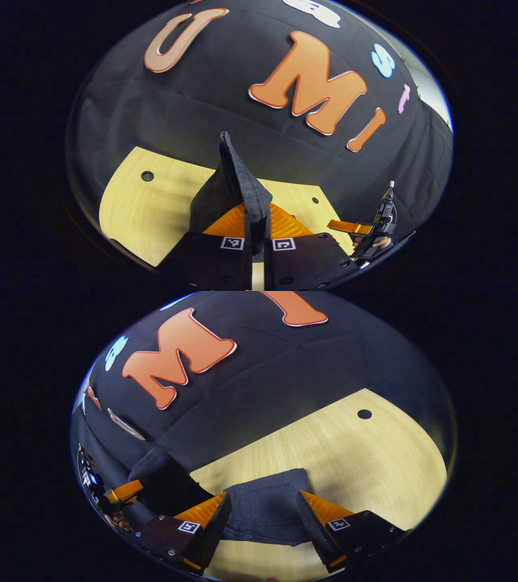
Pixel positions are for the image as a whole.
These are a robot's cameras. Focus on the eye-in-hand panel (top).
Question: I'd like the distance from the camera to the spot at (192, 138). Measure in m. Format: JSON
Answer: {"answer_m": 0.435}

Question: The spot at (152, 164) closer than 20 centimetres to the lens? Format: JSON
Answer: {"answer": false}

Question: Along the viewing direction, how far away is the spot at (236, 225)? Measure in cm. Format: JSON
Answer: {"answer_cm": 9.0}

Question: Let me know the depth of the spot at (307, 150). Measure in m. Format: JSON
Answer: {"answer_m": 0.551}

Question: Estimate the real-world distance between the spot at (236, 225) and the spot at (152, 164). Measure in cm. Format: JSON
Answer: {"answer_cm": 60.1}

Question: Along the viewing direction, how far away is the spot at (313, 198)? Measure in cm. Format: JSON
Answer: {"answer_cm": 72.8}

